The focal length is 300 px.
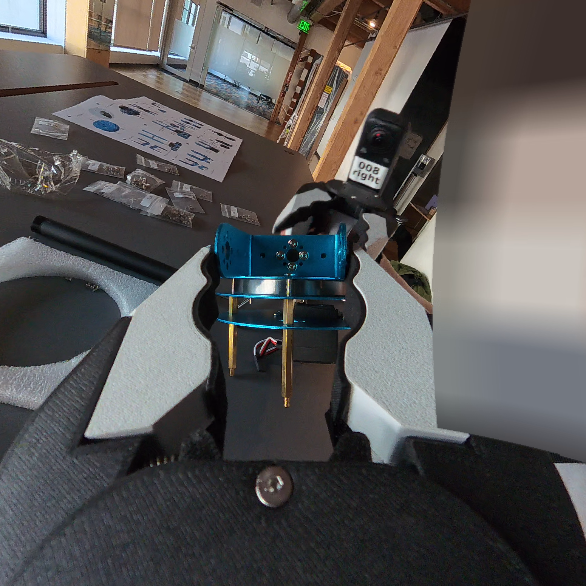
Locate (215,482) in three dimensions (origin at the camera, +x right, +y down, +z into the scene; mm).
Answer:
(-13, 31, 53)

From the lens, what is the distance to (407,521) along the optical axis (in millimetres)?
49

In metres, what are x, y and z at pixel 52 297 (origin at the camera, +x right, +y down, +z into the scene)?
(-0.177, 0.002, 0.220)

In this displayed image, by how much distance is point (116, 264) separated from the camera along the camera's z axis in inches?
10.67

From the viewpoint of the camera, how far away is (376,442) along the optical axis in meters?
0.07

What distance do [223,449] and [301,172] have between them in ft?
2.65

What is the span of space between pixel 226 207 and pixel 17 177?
246 mm

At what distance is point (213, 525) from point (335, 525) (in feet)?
0.06

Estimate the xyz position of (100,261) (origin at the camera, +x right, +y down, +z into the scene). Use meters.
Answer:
(-0.173, -0.030, 0.268)

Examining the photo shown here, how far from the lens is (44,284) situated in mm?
225

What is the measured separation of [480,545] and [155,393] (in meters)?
0.06

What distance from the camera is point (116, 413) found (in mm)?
66

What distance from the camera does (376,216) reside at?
12.12 inches

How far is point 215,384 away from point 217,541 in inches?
1.25

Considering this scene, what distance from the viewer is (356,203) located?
31.9 centimetres

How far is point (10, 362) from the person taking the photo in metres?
0.18

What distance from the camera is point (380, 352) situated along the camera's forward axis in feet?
0.27

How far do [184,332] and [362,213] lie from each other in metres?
0.27
